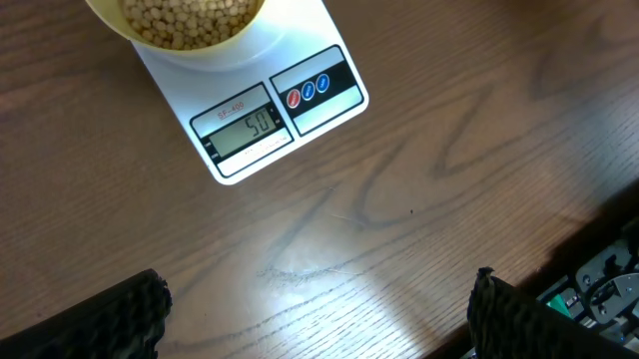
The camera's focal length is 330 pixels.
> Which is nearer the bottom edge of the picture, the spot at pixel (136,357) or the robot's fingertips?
the spot at pixel (136,357)
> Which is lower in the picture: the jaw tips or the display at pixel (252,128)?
the jaw tips
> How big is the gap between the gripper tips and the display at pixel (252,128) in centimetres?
19.9 cm
